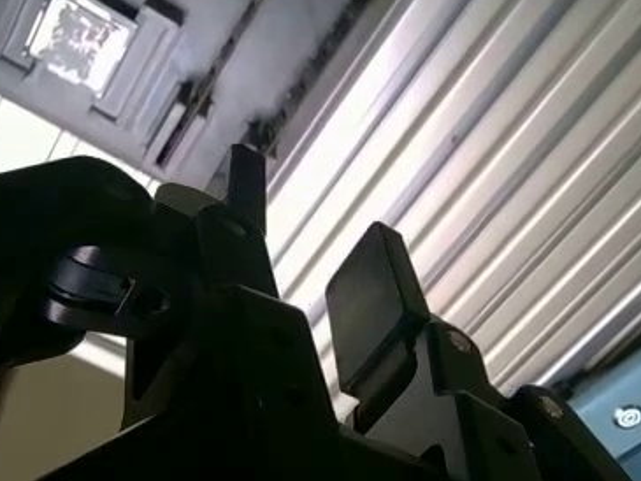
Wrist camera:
Question: whether the surface at (109, 225) is farther from the viewer than the surface at (257, 18)
Answer: No.

Question: What's the range from the camera to the surface at (396, 366)? Give it in centimetres. Use a full sentence.
Answer: From the look of it, the surface at (396, 366) is 12.4 cm from the camera.

Question: How far back from the lens is the surface at (575, 106)? Give it in centimetres. Use a full sentence.
Answer: The distance from the camera to the surface at (575, 106) is 33.3 cm.

Question: How far from the camera would you say the surface at (215, 160) is? Give it in centimetres. Use a full sentence.
Answer: The camera sees the surface at (215, 160) at a depth of 32.5 cm.

Question: Estimate the true distance between the surface at (575, 106) and the surface at (396, 366). Give it in centimetres. Use a full sentence.
Answer: The 3D distance between the surface at (575, 106) and the surface at (396, 366) comes to 25.0 cm.

Question: Tell me the distance from the viewpoint to the surface at (629, 218). Give it in centimetres. Use a full sentence.
Answer: Seen from the camera, the surface at (629, 218) lies at a depth of 36.5 cm.

Question: What's the distance to the surface at (394, 199) from the camera position? Give it in centimetres. Use a full sentence.
Answer: From the lens, the surface at (394, 199) is about 35.2 cm away.

